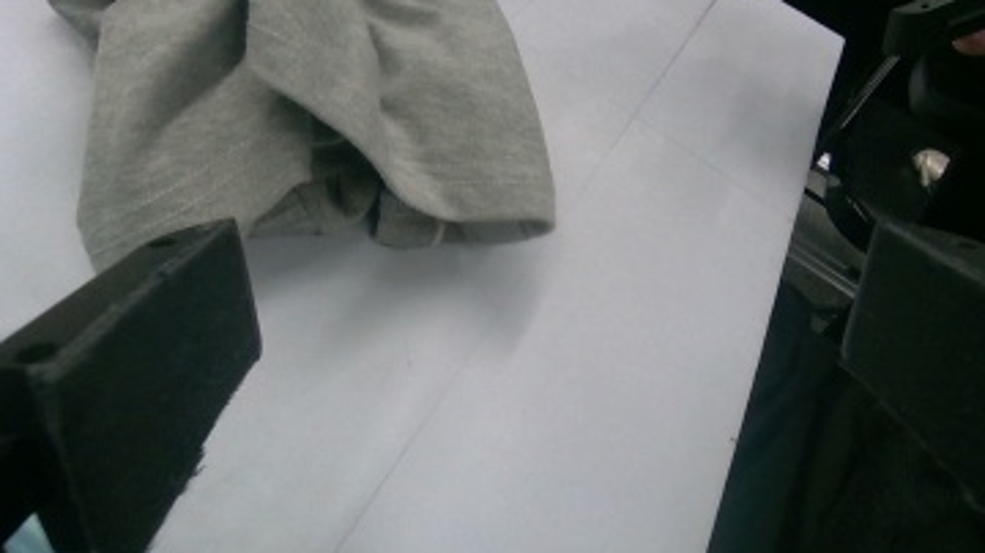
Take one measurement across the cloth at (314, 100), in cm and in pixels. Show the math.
Actual size ≈ 13.5 cm
Edge pixels: (91, 117), (530, 85)
Size in the image = √((530 − 91)² + (117 − 85)²) = 440 px
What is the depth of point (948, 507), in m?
0.263
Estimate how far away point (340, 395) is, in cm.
19.4
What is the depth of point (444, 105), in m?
0.203
